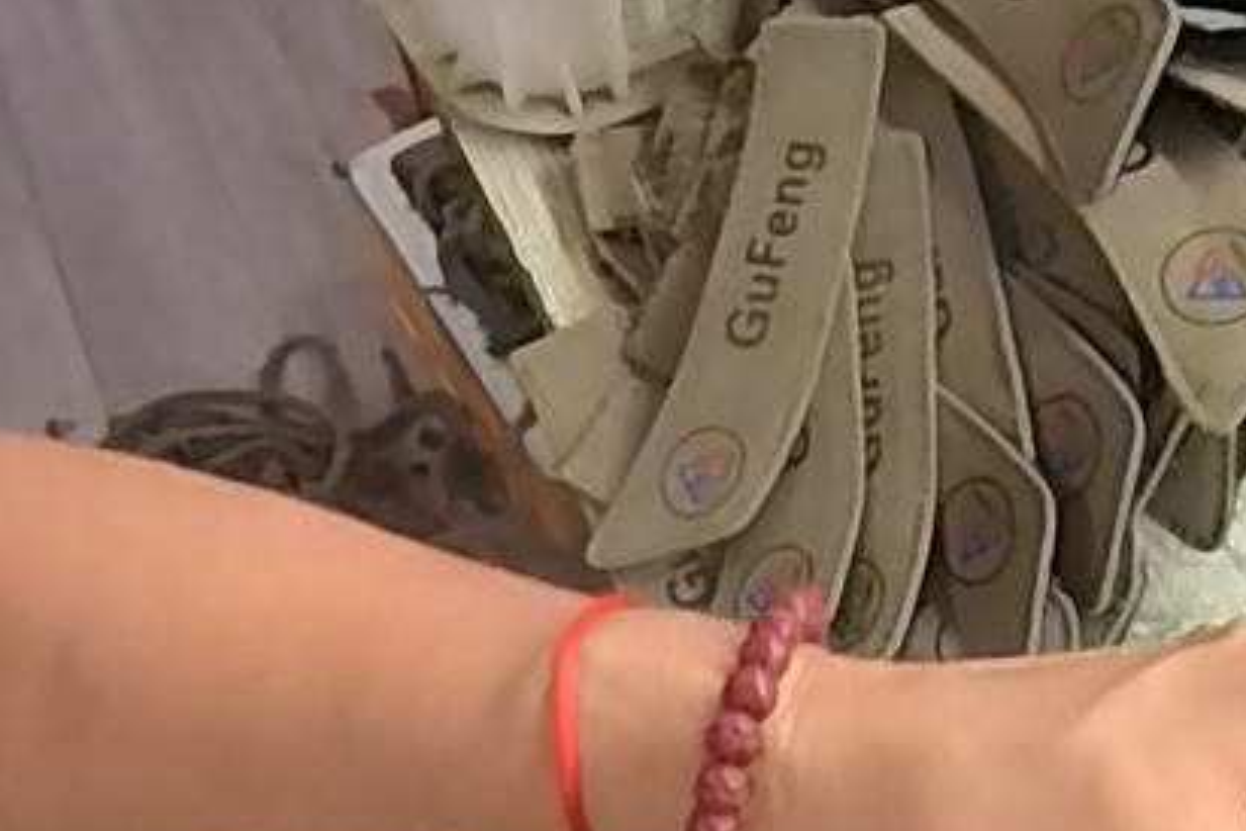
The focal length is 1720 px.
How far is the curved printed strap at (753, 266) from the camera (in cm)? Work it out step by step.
Edge pixels: (845, 18), (663, 568)
Real size ≈ 15.1 cm
Size in the image = √((845 - 663)² + (568 - 18)²) = 579 px
Distance = focal length × real size / size in the image = 1720 × 15.1 / 579 = 44.9 cm
